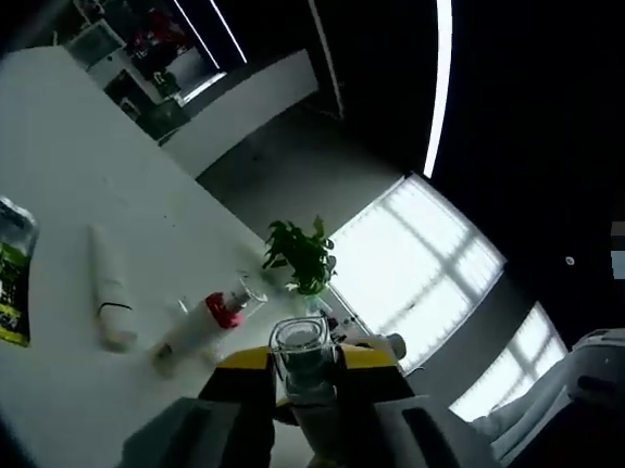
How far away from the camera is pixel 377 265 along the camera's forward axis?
97.80 inches

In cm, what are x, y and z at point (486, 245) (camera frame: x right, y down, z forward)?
(212.4, 12.4, 220.9)

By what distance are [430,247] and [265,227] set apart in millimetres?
2041

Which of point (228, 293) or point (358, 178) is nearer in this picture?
point (228, 293)

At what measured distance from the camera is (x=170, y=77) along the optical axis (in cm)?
253.2

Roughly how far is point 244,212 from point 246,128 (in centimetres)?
115.2

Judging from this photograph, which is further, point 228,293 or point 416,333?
point 416,333

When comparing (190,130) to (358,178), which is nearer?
(190,130)

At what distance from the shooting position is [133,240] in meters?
0.309

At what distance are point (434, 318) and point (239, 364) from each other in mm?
2535

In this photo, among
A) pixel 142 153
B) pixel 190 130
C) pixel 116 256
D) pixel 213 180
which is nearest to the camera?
pixel 116 256

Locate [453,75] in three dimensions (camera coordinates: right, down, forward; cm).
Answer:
(110.0, -124.3, 120.4)

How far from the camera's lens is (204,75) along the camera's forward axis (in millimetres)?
3848

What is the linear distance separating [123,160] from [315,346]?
25.17 inches

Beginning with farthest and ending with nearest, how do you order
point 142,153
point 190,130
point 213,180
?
point 213,180 > point 190,130 > point 142,153

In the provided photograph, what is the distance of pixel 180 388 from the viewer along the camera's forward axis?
7.66 inches

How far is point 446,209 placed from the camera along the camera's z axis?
8.337 ft

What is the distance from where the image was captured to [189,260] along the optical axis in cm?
47.1

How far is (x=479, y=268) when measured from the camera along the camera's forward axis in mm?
2138

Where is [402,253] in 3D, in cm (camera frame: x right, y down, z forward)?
(102.7, 21.7, 246.8)

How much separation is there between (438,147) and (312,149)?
6.215ft

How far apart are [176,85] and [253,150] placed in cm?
179.0

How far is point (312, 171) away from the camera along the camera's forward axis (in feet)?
10.194
